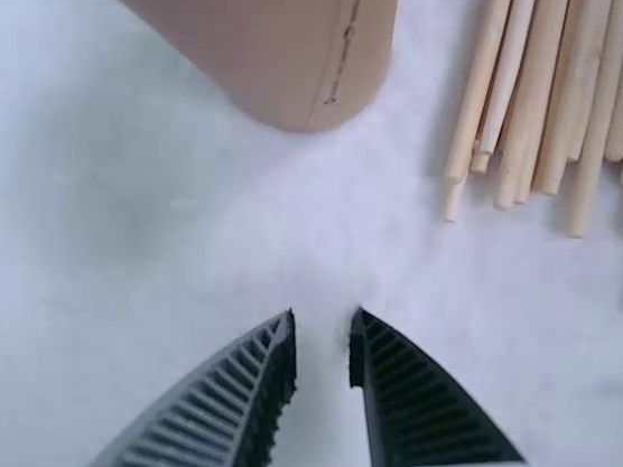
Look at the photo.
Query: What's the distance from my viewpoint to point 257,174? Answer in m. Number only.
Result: 0.160
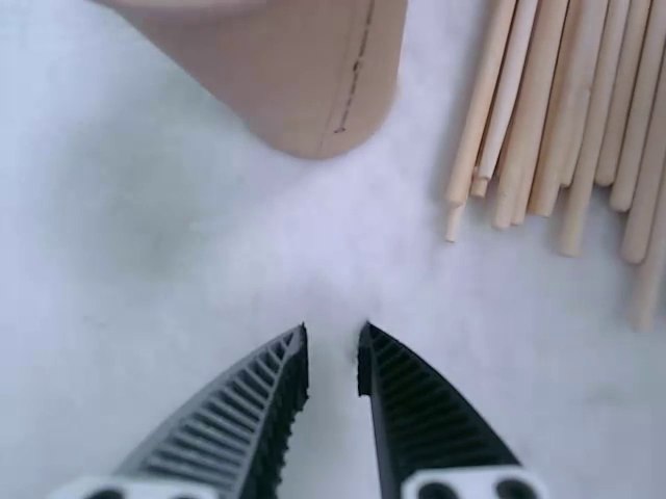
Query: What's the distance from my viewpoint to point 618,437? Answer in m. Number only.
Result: 0.130
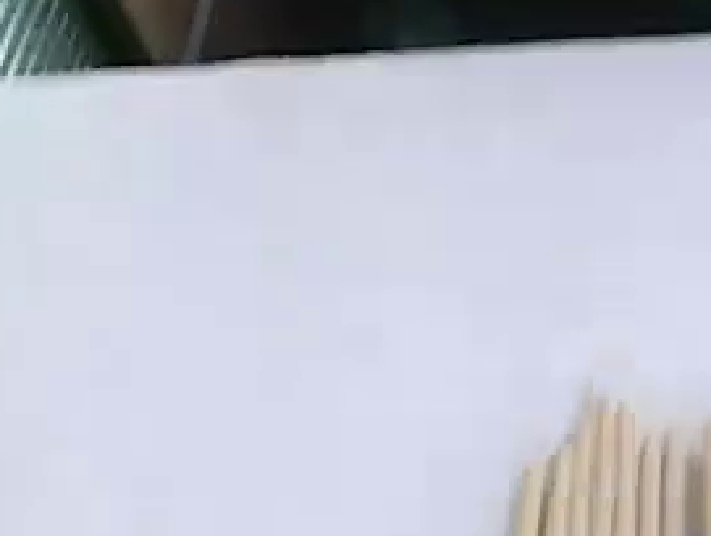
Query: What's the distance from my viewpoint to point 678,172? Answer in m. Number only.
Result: 0.369
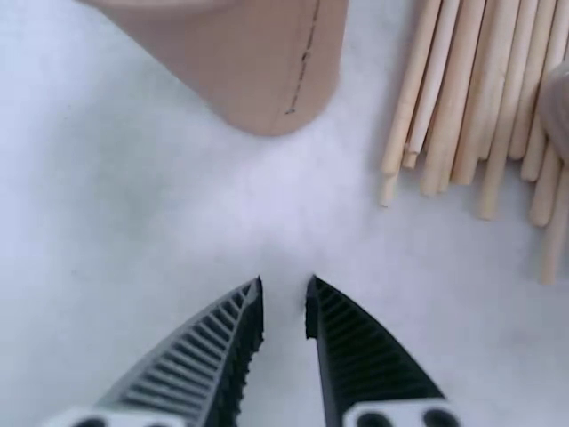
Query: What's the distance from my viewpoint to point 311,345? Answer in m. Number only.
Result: 0.144
